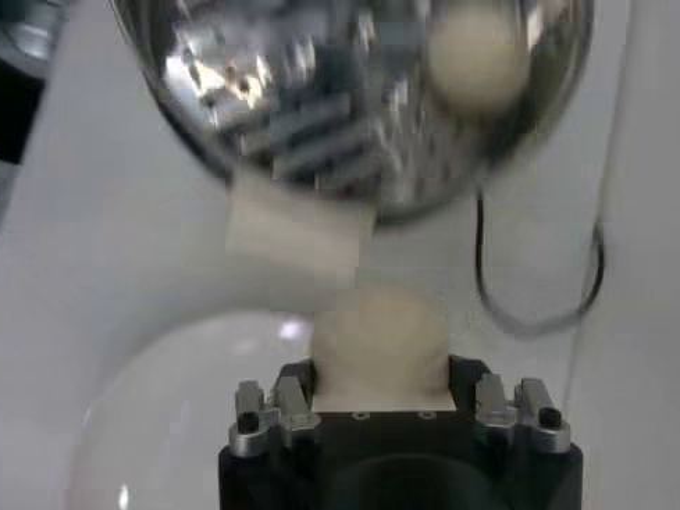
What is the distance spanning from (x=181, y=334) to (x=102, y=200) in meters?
0.150

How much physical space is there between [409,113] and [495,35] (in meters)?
0.077

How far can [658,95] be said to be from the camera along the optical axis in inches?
20.99

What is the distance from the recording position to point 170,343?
419 millimetres

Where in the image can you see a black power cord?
(598, 264)

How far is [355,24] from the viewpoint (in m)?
0.335

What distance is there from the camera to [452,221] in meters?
0.490

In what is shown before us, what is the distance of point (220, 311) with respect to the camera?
44.9cm

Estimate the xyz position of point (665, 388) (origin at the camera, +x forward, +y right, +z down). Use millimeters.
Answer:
(500, 373, 153)

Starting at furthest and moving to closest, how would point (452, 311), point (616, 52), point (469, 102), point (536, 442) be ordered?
point (616, 52) > point (452, 311) > point (469, 102) > point (536, 442)

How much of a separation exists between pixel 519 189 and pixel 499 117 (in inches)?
7.46

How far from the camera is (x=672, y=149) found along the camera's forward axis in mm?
529

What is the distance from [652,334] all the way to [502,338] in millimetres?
185

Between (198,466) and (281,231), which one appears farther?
(198,466)

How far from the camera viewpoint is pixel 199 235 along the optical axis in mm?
454

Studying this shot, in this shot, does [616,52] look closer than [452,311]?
No

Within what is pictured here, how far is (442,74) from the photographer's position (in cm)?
32.9

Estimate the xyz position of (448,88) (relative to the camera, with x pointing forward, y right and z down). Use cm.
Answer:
(33.0, 7.9, -12.1)
